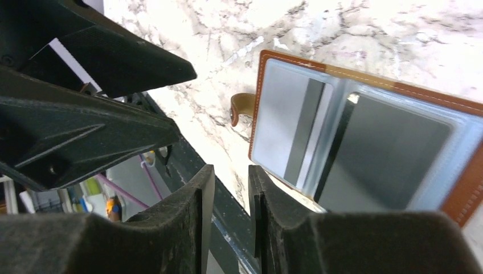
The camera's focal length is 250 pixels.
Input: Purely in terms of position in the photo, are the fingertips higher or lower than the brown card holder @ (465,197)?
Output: Higher.
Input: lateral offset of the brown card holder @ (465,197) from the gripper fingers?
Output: Right: 4.6 inches.
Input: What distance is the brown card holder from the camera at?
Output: 4.8 inches.
